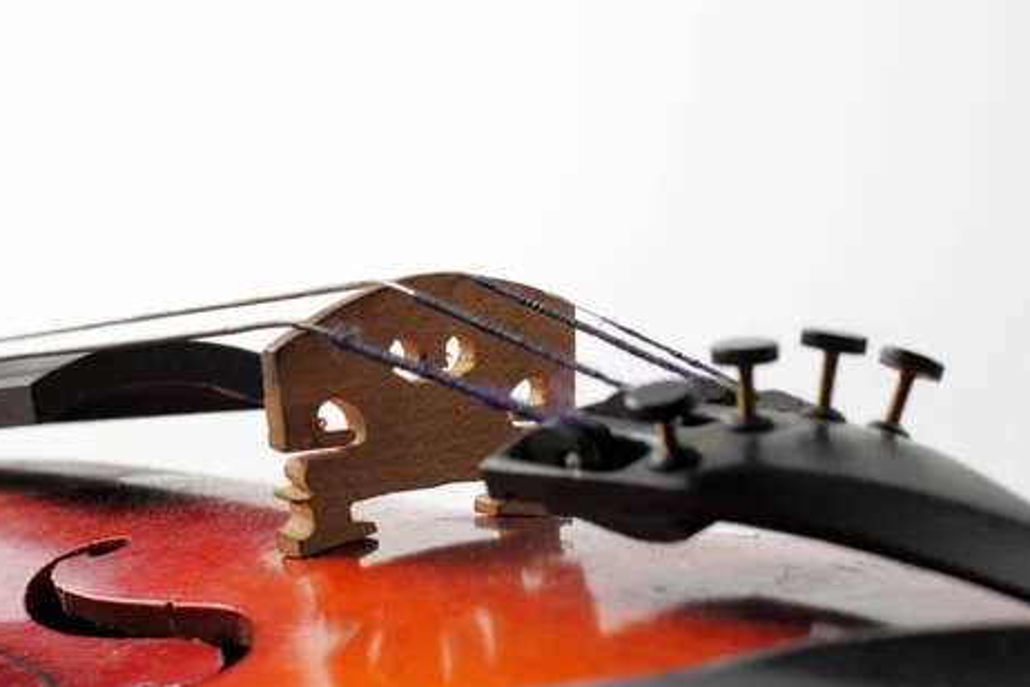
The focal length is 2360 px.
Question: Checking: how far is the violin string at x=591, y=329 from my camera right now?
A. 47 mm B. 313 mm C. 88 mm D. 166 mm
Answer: B. 313 mm

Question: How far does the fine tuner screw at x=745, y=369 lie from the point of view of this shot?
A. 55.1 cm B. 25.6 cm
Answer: B. 25.6 cm

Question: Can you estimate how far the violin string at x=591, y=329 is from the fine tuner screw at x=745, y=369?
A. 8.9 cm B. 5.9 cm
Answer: B. 5.9 cm

